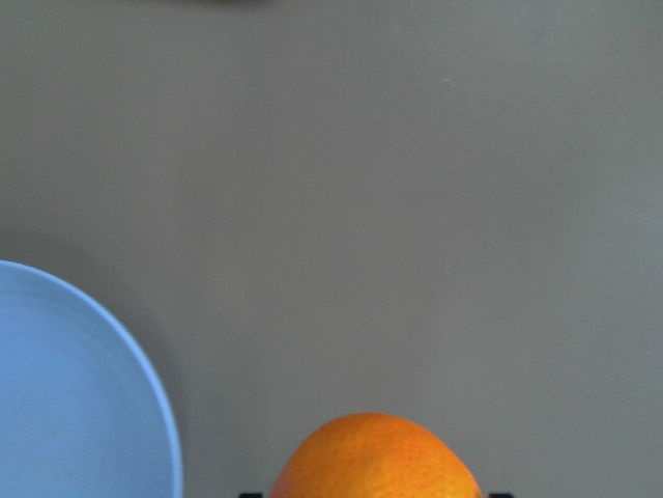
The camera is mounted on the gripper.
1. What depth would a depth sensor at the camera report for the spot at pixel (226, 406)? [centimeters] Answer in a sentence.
The camera sees the spot at pixel (226, 406) at a depth of 27.3 centimetres.
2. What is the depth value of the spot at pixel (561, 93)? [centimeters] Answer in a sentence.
Measured from the camera, the spot at pixel (561, 93) is 24.9 centimetres away.
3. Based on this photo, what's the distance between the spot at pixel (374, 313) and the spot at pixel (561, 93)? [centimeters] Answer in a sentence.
In the real scene, the spot at pixel (374, 313) and the spot at pixel (561, 93) are separated by 15.2 centimetres, point to point.
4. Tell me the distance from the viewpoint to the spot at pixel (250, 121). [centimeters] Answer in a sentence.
The spot at pixel (250, 121) appears at a camera distance of 27.0 centimetres.
